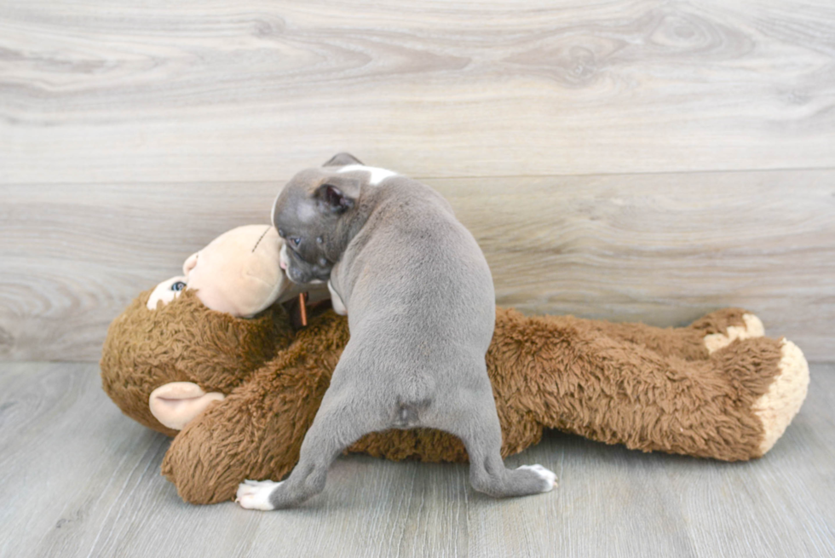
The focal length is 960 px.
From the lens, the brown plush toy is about 101.8 cm away.
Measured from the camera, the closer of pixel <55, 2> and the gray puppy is the gray puppy.
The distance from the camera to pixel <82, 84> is 114.9 cm.
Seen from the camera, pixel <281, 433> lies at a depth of 98.8 cm.
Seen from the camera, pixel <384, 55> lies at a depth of 110.2 cm.
